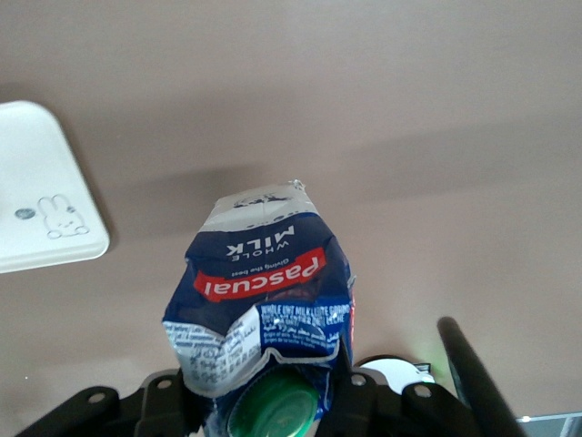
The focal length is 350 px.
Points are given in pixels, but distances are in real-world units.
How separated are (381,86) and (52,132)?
404mm

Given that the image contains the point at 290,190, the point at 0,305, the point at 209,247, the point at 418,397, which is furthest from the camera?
the point at 0,305

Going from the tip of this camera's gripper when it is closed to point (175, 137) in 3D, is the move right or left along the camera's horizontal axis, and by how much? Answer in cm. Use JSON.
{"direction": "left", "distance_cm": 13.8}

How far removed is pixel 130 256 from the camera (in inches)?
20.50

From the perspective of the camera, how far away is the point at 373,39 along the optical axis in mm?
396

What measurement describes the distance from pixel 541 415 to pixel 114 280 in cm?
87.3

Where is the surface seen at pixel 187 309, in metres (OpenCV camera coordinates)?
(-0.031, 0.026, 0.103)

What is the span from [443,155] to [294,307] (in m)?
0.43

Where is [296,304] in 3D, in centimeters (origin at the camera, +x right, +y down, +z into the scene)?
(0.1, 2.4, 10.1)

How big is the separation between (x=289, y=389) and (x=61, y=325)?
62.2cm

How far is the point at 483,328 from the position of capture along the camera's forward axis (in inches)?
23.95

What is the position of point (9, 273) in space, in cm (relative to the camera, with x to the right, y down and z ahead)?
(-43.1, 8.1, 52.9)

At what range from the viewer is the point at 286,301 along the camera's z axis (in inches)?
4.00

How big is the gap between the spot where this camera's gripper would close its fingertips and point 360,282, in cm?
41.0

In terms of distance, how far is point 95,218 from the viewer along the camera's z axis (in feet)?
1.59

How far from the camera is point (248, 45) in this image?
39.6cm

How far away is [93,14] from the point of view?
377mm

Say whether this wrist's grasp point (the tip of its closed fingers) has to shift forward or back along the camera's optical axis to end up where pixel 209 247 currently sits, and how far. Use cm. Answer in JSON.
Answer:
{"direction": "back", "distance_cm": 2.5}

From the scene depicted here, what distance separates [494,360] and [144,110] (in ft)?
2.35

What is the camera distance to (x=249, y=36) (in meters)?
0.39

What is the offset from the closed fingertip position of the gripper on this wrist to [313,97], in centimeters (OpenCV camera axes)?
(3.5, -20.7, 26.0)

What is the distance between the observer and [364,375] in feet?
0.38

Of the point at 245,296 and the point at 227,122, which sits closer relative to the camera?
the point at 245,296

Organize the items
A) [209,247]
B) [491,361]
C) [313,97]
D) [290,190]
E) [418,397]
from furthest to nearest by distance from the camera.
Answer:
1. [491,361]
2. [313,97]
3. [290,190]
4. [209,247]
5. [418,397]

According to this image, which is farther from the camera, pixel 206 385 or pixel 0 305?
pixel 0 305

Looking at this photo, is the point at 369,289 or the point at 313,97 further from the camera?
the point at 369,289

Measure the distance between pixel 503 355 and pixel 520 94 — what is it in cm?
46.9
